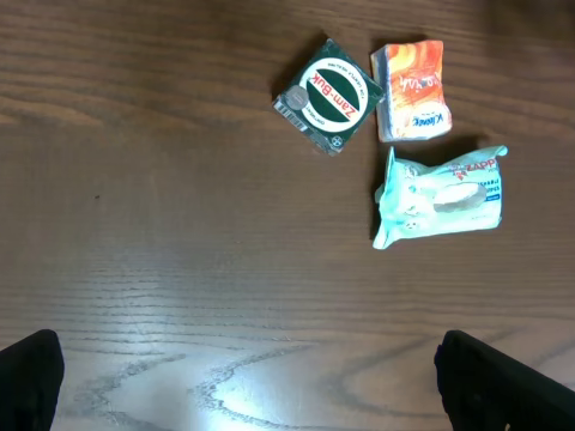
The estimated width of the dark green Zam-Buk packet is 61 mm.
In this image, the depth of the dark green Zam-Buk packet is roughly 297 mm.
